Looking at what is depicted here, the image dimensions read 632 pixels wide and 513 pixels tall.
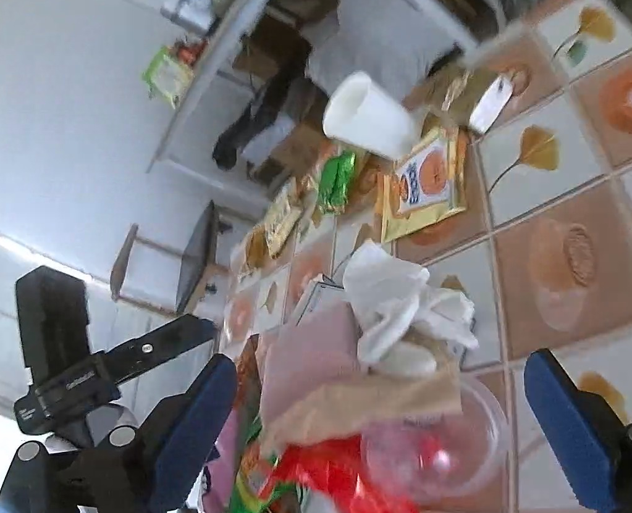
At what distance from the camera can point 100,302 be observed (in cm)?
185.5

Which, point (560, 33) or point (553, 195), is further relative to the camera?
point (560, 33)

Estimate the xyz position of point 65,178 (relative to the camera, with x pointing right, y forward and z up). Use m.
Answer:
(-1.368, 1.689, 0.406)

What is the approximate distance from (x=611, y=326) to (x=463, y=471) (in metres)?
0.127

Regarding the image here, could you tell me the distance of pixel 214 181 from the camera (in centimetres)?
155.0

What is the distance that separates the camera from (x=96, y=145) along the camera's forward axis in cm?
179.7

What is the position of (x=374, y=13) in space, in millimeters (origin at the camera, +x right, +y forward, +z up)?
(175, 1149, 871)

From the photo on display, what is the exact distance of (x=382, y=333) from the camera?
0.219 m

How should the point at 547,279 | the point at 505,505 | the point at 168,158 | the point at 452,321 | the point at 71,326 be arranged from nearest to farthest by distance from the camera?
the point at 505,505, the point at 547,279, the point at 452,321, the point at 71,326, the point at 168,158

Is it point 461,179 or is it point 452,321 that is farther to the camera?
point 461,179

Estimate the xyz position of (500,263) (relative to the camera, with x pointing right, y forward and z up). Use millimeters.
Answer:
(126, 239, -5)

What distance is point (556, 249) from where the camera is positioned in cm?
20.4

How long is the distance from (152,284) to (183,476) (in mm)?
1812

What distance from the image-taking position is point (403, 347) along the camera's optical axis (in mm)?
208

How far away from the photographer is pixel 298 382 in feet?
0.799

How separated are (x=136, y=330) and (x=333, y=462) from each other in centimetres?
202.5

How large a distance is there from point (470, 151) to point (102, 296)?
81.86 inches

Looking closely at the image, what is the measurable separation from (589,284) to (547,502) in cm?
12.9

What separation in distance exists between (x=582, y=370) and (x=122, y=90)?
2431mm

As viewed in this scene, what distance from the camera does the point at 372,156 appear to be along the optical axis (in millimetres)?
445

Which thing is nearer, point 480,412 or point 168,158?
point 480,412

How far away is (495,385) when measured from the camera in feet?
0.681

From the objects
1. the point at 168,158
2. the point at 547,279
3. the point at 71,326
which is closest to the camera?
the point at 547,279
